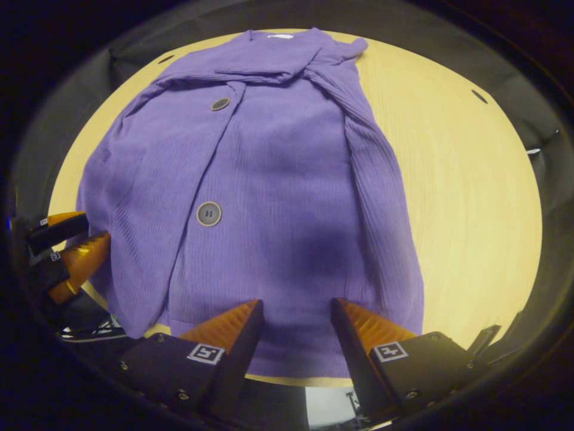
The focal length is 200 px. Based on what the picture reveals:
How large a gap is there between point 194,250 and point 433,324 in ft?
0.750

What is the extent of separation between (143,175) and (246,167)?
0.350 feet

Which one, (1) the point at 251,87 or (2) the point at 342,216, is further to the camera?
(1) the point at 251,87

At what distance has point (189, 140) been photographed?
0.155 metres

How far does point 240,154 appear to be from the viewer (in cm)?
14.9

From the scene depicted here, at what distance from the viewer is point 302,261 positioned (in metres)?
0.131

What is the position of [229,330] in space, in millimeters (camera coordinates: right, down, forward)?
(-34, 75, 90)

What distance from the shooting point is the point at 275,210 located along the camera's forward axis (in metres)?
0.138

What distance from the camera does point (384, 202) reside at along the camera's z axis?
12.5 centimetres

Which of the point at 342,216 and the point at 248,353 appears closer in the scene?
the point at 248,353

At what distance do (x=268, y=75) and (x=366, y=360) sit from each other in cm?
27.6

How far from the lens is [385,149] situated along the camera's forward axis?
0.419 feet

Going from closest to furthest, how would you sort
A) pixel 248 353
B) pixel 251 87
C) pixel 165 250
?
pixel 248 353 < pixel 165 250 < pixel 251 87

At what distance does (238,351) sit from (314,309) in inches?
2.75

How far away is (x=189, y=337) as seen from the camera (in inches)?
3.01

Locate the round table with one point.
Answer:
[463, 197]

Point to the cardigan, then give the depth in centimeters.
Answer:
[272,179], 14.2 centimeters

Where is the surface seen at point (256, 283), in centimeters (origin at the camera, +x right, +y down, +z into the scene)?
(-2.3, 5.6, 13.0)

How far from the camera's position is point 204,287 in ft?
0.421
